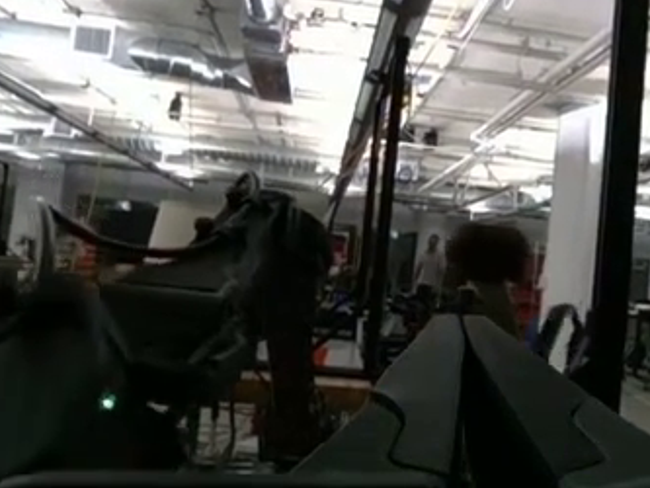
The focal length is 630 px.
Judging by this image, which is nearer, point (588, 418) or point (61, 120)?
point (588, 418)

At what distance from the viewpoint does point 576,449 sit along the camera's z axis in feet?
0.194

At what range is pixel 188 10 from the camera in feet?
13.858

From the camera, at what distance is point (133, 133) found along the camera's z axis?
5.178 m

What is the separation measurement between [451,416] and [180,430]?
0.172 metres

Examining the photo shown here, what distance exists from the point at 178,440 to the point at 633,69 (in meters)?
0.702

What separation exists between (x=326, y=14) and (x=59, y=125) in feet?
8.294

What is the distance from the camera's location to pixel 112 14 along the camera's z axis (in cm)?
446.2

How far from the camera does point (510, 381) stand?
0.248 feet

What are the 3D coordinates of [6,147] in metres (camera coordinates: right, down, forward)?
(-2.430, -0.749, 5.235)

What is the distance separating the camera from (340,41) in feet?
13.415

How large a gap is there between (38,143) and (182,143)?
43.23 inches

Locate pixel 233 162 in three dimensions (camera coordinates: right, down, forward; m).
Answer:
(-0.716, -0.652, 5.228)

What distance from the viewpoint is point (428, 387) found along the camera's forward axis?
75 mm

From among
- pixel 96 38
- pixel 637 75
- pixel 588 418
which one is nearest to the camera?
pixel 588 418

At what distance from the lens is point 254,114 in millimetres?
5143

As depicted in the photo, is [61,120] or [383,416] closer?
[383,416]

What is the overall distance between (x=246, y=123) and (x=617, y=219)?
15.206 ft

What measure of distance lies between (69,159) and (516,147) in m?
3.492

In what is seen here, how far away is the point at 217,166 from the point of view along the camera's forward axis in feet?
17.165

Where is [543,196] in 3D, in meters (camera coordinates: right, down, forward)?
(1.702, -0.372, 4.741)

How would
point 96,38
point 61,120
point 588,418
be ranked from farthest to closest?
point 61,120 > point 96,38 > point 588,418
